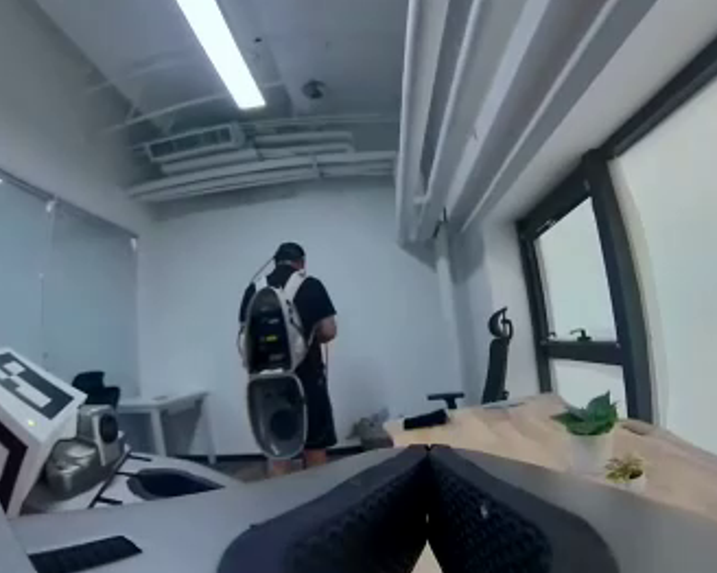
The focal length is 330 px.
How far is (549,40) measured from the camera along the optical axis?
857mm

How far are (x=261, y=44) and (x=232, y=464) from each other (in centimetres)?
375.9

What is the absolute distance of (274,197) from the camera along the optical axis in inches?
139.61

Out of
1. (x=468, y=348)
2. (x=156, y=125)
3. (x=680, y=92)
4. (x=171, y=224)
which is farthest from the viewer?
(x=171, y=224)

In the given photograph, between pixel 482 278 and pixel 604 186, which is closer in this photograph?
pixel 604 186

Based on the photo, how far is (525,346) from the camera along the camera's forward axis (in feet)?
6.540

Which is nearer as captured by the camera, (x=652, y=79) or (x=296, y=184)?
(x=652, y=79)

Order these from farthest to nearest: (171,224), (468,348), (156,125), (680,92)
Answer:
(171,224) → (156,125) → (468,348) → (680,92)

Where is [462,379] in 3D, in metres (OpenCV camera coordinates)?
(0.870, 0.803, 2.662)

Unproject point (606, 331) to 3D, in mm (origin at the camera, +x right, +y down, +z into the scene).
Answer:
(1183, 220, 1302)

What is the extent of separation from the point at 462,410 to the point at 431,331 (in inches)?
66.40

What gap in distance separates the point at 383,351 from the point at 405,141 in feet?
6.723

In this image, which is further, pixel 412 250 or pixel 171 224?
pixel 171 224

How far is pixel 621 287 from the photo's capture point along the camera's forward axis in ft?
3.458

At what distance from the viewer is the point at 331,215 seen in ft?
11.148

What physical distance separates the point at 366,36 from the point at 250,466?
12.854 feet

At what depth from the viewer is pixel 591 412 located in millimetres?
582

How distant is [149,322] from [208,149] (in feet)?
6.429

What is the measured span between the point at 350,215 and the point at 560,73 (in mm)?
2562

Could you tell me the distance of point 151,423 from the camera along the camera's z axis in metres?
2.784

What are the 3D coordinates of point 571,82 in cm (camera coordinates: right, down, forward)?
(69.3, -71.4, 86.9)

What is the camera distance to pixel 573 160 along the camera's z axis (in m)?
1.260

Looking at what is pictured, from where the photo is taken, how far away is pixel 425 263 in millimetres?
3152
